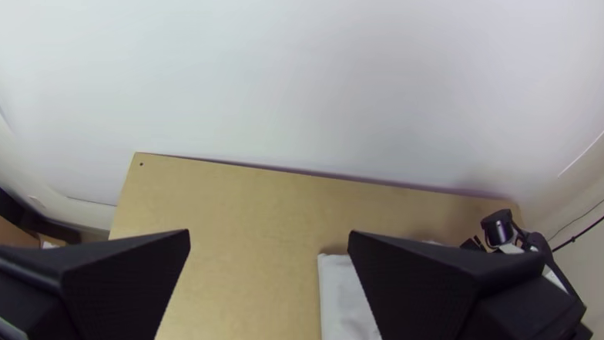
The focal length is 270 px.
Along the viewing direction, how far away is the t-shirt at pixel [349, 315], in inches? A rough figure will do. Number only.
16
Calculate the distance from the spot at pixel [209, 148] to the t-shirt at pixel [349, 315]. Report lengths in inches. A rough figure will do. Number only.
16
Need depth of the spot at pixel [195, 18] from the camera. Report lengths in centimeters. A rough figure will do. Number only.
27
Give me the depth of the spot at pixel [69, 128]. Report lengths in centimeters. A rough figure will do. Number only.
39
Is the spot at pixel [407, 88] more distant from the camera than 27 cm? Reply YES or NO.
YES.
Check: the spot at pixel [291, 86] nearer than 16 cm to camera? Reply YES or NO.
NO.
